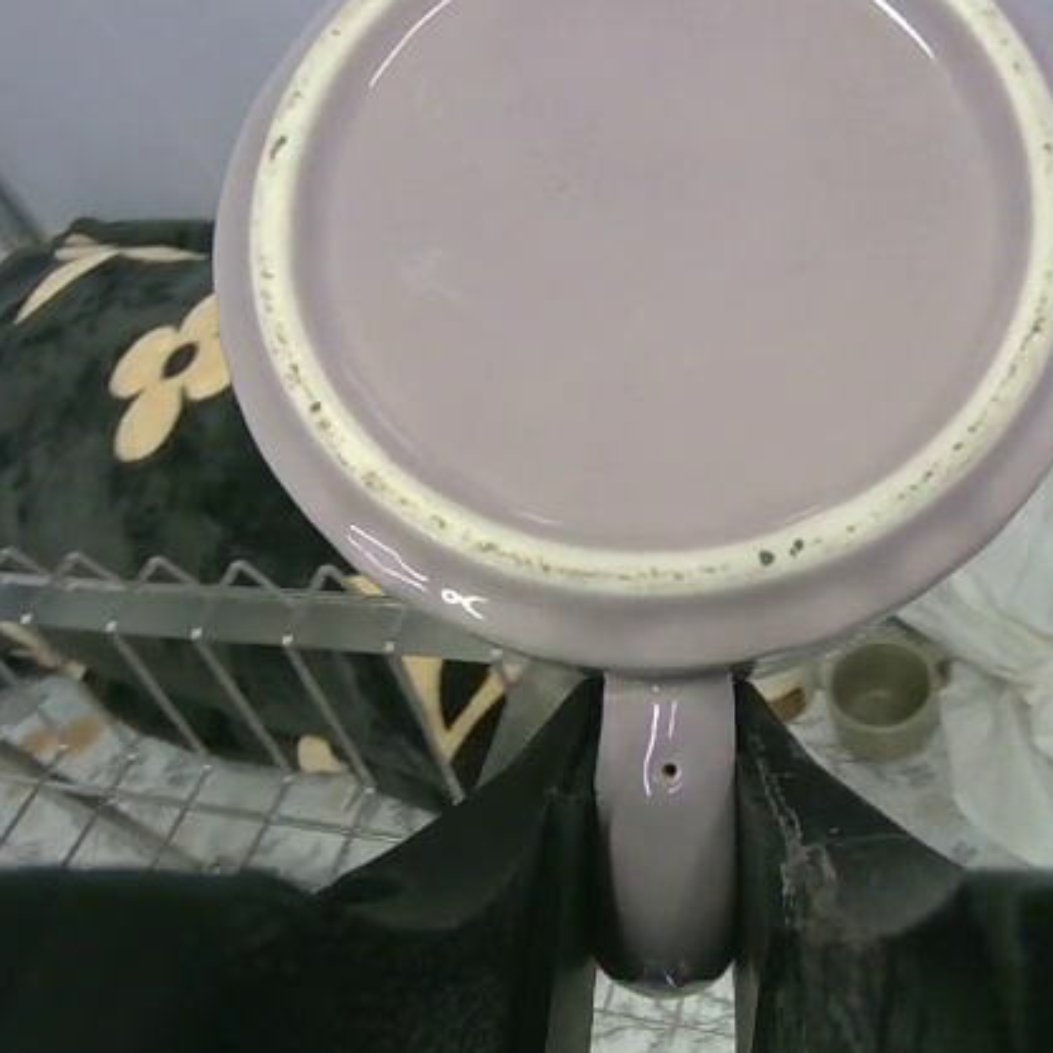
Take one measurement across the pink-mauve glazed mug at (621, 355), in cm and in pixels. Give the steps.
Actual size ≈ 9.4 cm
Endpoints: (252, 114), (947, 569)
Size in the image = √((947 - 252)² + (569 - 114)²) = 831 px
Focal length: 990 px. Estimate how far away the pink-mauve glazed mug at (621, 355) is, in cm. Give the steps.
Depth = focal length × actual size / size in the image = 990 × 9.4 / 831 = 11.2 cm
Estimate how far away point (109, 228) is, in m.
0.81
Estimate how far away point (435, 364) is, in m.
0.11
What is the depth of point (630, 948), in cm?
10.9
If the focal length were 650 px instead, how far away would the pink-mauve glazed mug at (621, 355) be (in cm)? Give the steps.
Depth = focal length × actual size / size in the image = 650 × 9.4 / 831 = 7.4 cm
